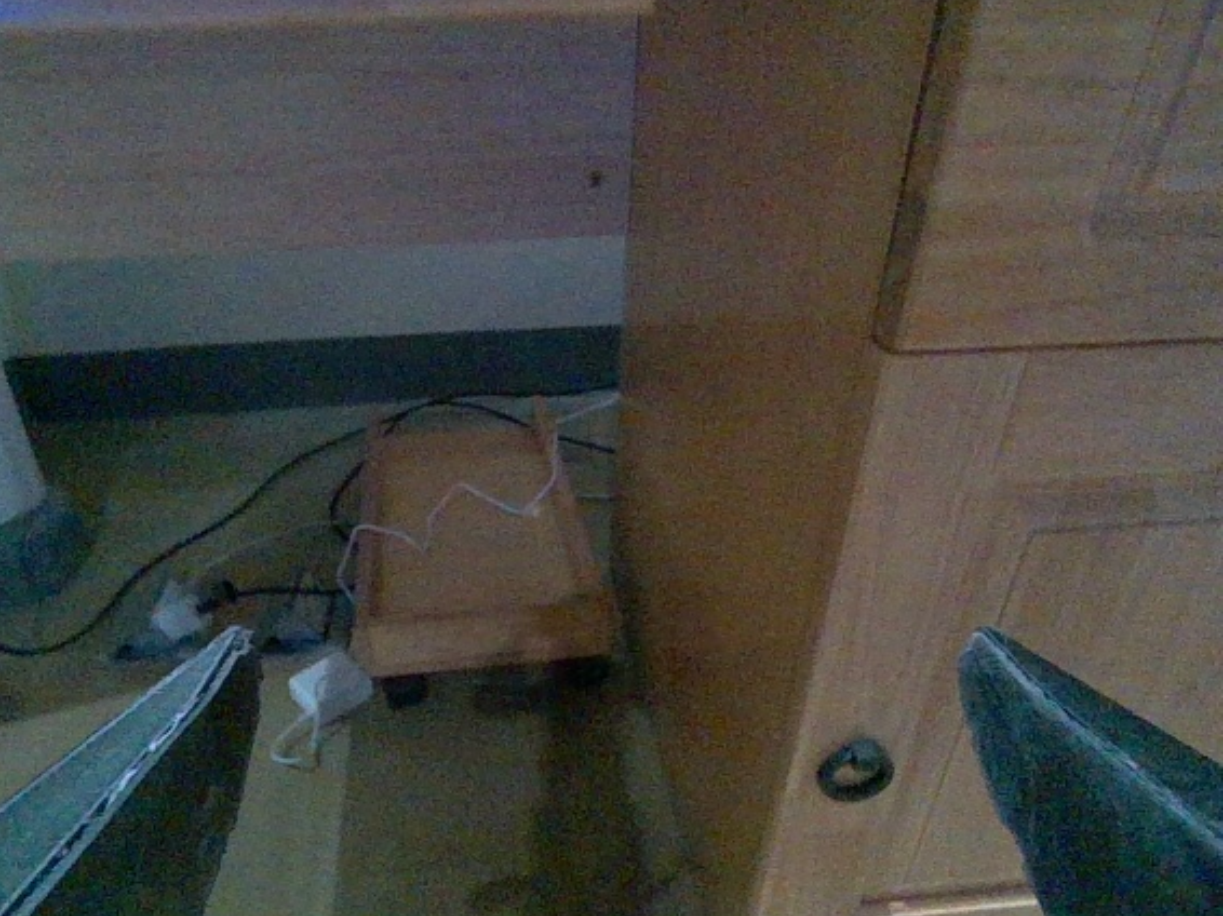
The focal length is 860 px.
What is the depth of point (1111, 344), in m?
0.34
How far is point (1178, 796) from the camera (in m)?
0.07
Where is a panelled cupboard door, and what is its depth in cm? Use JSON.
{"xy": [1051, 590], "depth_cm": 41.4}
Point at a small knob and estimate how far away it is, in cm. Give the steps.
Pixel: (854, 765)
Opposite edges: (821, 788), (887, 755)
Apparent size = sqrt((887 - 821)^2 + (788 - 755)^2) = 74 px
True size: about 4.0 cm
Depth = focal length * true size / apparent size = 860 * 4.0 / 74 = 46.5 cm
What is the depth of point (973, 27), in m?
0.28
